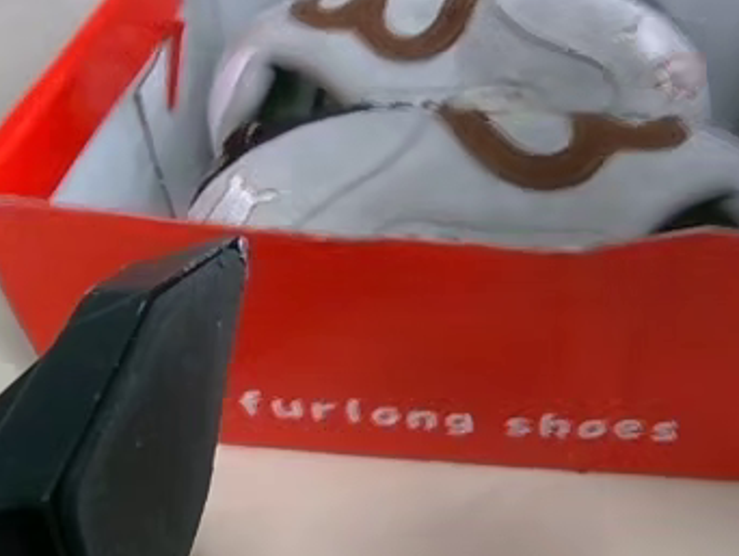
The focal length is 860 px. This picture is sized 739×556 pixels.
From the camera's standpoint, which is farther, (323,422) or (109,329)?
(323,422)

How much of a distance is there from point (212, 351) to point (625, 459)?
134mm

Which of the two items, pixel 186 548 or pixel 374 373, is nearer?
pixel 186 548

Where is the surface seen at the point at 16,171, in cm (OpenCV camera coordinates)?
(-7.5, -2.3, 18.9)

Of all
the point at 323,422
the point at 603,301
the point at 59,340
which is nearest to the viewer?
the point at 59,340

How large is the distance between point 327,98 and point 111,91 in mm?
58

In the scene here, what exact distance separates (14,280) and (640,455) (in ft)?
0.469

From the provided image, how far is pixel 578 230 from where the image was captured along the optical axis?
0.633 feet

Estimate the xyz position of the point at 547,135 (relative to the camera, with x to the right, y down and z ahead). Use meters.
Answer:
(0.043, -0.035, 0.201)

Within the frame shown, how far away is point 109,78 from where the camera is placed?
225mm

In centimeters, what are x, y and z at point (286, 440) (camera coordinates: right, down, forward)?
(-2.0, 3.9, 21.3)

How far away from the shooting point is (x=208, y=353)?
9.1 cm

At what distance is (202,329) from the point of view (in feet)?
0.295

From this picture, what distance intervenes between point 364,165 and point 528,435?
0.075m

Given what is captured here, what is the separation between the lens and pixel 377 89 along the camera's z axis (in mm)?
244

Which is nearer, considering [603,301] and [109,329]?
[109,329]

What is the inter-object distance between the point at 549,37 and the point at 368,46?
0.054 m

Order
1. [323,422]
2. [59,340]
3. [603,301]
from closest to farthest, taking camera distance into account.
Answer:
1. [59,340]
2. [603,301]
3. [323,422]

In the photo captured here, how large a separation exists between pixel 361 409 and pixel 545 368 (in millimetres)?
45

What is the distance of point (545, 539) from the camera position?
0.628 feet

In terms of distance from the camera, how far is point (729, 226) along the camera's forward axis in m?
0.186

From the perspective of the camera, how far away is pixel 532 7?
0.248m

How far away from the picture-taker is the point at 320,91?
245mm
